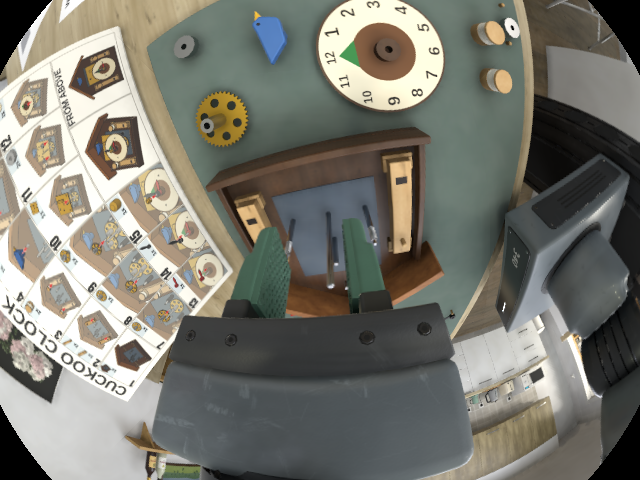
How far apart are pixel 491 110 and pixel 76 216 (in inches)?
18.71

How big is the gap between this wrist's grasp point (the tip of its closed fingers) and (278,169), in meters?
0.091

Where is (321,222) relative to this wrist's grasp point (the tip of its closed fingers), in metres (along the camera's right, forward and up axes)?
(0.005, 0.122, 0.025)

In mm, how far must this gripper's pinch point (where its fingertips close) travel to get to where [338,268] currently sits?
180

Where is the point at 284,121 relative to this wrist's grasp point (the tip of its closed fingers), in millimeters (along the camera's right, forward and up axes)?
(-31, 58, 121)

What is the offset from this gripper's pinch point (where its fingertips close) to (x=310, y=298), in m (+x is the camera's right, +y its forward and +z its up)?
(-0.011, 0.194, -0.085)

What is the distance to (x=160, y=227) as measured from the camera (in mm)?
225

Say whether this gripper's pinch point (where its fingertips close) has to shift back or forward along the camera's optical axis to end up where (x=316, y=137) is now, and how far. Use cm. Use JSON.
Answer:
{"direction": "forward", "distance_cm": 7.0}

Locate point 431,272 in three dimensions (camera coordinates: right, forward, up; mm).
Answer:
(144, 253, -42)

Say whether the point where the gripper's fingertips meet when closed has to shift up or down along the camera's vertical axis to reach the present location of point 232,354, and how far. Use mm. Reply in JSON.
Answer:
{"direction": "down", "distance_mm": 31}

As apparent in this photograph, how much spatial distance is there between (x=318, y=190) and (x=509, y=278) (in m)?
0.338

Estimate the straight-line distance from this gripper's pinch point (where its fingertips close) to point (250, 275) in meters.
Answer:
0.049

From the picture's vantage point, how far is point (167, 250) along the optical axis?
0.238 metres

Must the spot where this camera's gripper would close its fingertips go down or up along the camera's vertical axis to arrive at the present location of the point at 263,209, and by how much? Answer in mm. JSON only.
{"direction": "up", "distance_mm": 39}

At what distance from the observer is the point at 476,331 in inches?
94.51

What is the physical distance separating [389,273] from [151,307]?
0.348m

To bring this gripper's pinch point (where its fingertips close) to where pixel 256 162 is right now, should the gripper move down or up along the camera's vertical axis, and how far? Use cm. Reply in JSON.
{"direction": "up", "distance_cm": 8.2}

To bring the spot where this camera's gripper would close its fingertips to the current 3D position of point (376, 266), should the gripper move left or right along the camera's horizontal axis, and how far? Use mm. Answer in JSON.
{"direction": "right", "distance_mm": 27}

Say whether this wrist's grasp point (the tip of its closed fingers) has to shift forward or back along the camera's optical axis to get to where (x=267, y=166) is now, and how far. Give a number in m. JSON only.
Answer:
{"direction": "forward", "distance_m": 0.050}

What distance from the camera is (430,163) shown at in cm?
21.3
